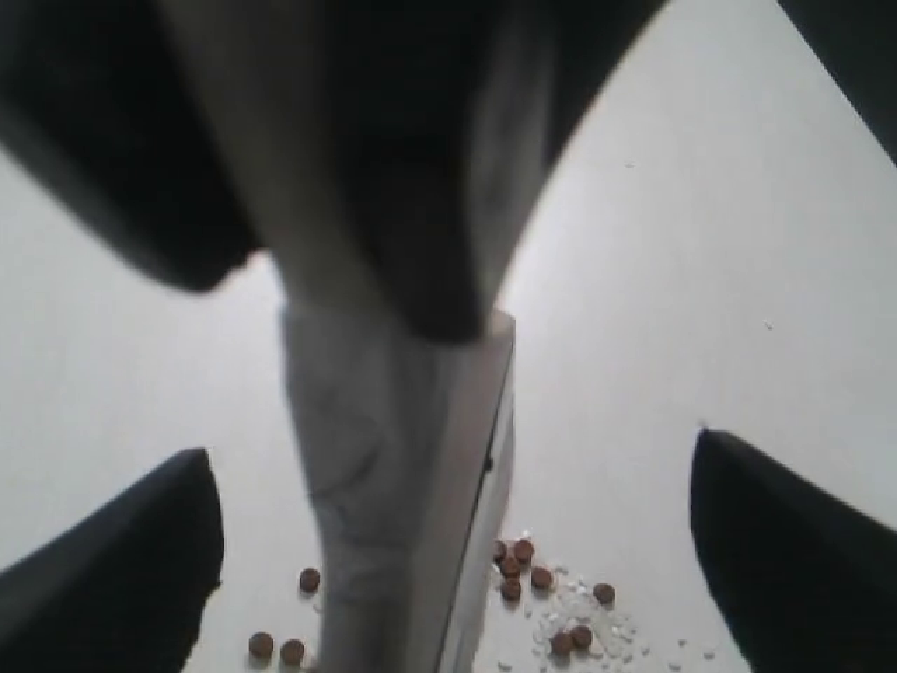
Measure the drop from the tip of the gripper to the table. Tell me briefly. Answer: The tips are 0.14 m up.
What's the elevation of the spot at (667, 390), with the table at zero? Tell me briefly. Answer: Its height is 0.00 m.
